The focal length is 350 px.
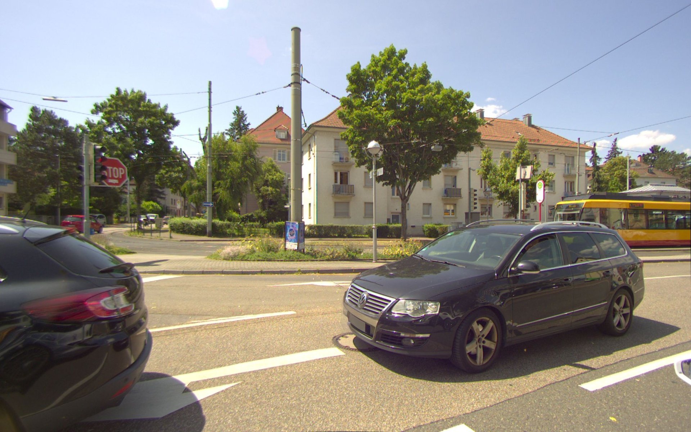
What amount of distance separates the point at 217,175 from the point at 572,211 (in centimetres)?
2667

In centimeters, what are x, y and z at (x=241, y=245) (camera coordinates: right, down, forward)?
(-344, 84, 1143)

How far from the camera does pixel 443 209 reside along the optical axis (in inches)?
1500

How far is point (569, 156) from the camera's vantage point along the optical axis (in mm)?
43261

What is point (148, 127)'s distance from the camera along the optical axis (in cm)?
3316

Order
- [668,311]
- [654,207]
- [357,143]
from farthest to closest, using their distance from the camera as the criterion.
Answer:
[654,207]
[357,143]
[668,311]

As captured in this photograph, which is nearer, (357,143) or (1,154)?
(357,143)

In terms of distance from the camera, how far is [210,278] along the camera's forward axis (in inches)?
327

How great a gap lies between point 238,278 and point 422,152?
17210 millimetres

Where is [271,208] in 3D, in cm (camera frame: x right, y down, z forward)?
(-960, -120, 4421)

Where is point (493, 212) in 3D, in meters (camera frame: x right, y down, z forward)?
(16.25, -0.67, 39.59)

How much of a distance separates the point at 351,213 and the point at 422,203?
8.09m

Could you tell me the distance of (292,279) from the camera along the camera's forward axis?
335 inches

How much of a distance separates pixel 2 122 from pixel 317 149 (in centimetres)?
3101

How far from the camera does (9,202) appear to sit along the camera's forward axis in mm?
44032

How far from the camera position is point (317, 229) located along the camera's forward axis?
95.9 feet

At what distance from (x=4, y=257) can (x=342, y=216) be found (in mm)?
32102

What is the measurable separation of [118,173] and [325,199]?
22.8 meters

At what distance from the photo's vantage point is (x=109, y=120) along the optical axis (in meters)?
33.6

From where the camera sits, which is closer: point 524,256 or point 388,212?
point 524,256

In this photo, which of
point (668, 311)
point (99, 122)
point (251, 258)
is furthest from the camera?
point (99, 122)

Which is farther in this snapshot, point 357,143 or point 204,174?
point 204,174

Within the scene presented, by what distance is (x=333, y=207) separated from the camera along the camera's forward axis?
34.0 m
